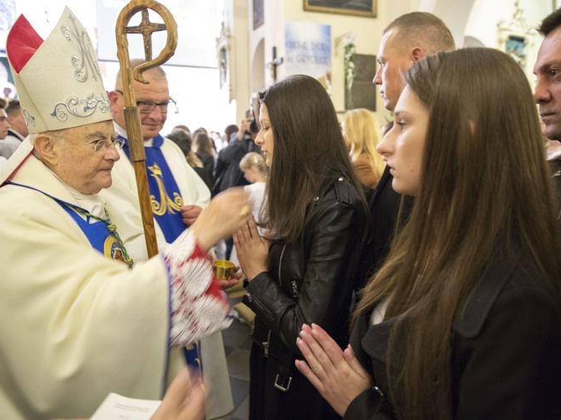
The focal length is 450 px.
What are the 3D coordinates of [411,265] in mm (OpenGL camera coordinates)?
(331, -141, -1135)

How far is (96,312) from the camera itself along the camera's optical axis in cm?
115

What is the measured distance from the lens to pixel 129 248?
216 cm

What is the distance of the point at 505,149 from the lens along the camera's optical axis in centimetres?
98

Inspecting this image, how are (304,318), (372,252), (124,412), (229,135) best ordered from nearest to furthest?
(124,412), (304,318), (372,252), (229,135)

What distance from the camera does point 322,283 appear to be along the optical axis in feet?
5.02

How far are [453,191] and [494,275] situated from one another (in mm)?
208

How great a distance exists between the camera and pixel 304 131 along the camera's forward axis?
1.70m

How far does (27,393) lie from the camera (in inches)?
45.5

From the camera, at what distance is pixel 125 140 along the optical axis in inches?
98.5

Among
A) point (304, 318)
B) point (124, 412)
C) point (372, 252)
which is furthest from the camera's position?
point (372, 252)

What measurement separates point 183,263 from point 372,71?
8315 mm

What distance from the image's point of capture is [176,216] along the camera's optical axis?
8.27 ft

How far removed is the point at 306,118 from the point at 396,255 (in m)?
0.67

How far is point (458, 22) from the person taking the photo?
26.1 feet

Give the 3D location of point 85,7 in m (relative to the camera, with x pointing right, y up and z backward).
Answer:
(-4.25, 4.41, -9.98)

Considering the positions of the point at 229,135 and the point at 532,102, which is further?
the point at 229,135

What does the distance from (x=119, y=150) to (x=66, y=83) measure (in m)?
0.90

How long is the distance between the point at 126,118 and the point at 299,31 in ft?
24.1

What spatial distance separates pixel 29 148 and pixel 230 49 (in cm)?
1162

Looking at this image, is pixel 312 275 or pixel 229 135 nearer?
pixel 312 275

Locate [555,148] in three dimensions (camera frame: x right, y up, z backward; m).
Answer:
(2.54, 0.57, -4.12)

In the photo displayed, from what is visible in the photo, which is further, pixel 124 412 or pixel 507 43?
pixel 507 43
